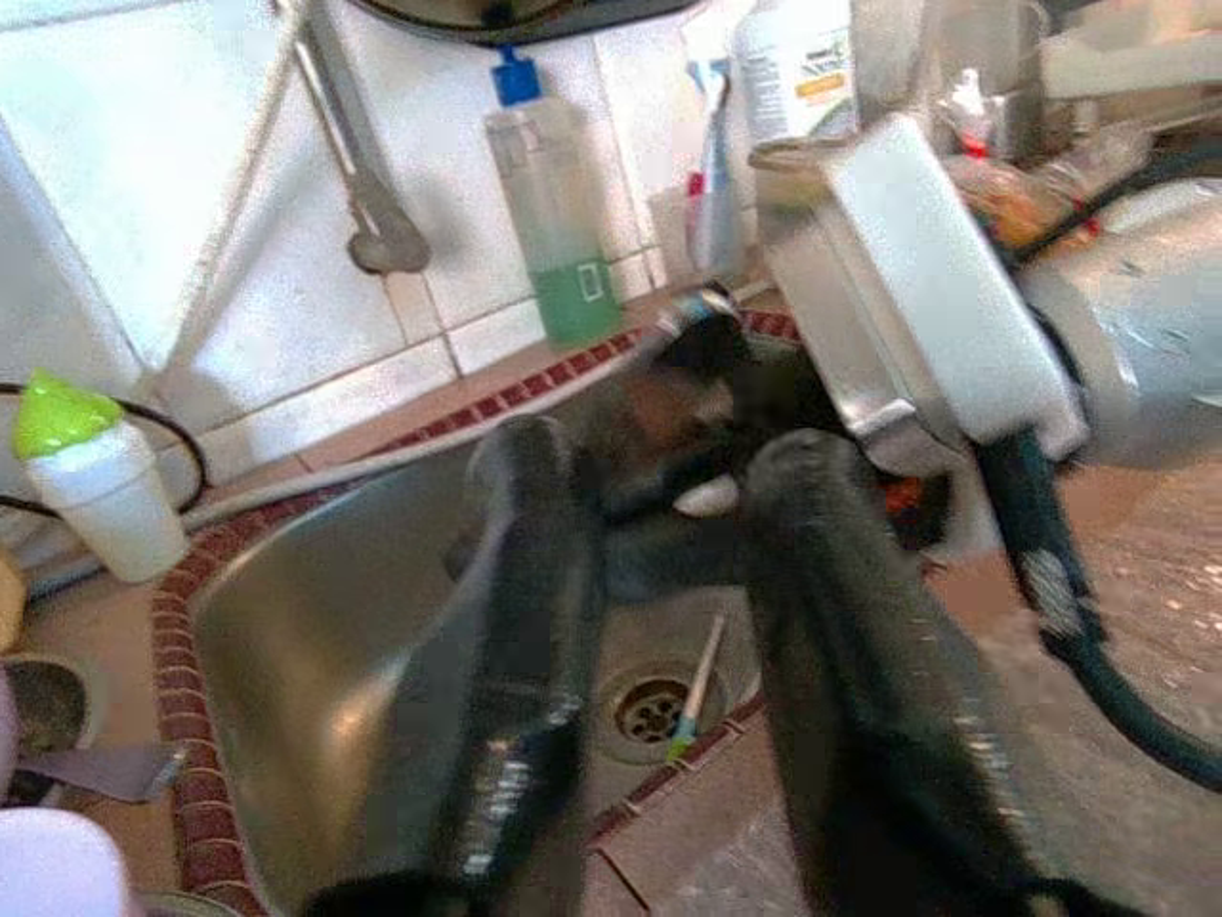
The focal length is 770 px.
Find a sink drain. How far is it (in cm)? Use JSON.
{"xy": [646, 715], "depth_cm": 45.9}
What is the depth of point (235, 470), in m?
0.512
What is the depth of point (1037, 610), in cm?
12.7
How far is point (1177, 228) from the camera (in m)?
0.152
